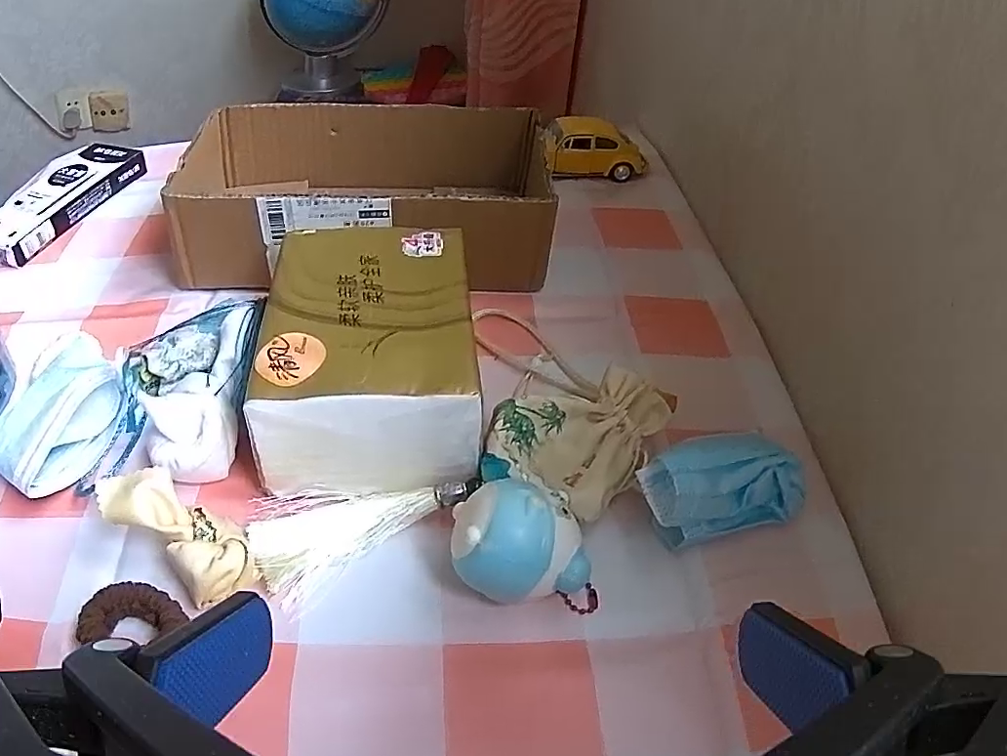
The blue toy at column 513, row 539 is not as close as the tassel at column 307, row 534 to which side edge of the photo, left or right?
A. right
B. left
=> B
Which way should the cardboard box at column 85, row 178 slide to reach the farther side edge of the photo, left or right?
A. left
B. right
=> B
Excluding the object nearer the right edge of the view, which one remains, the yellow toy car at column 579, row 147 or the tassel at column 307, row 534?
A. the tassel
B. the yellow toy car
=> A
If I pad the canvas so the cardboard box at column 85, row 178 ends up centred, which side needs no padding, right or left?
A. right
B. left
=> A
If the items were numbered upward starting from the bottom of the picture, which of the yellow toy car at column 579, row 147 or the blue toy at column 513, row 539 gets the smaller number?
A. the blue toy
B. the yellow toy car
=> A
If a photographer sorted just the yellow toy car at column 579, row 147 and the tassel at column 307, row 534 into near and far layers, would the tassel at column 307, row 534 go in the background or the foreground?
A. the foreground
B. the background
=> A
